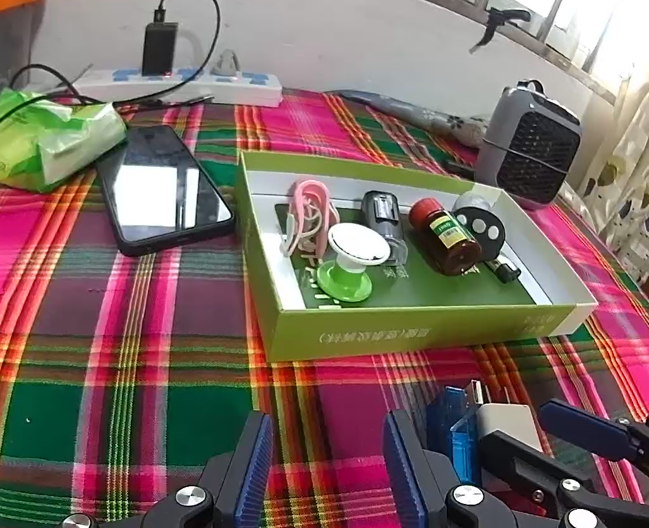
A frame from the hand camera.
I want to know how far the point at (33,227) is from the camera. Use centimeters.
20.1cm.
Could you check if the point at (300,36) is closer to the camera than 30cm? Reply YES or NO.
NO.
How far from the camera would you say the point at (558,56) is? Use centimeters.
55.6cm.
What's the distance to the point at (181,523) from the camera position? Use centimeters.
6.2cm.
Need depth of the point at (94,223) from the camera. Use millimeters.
217mm.
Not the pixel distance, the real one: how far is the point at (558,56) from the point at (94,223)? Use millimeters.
764mm.
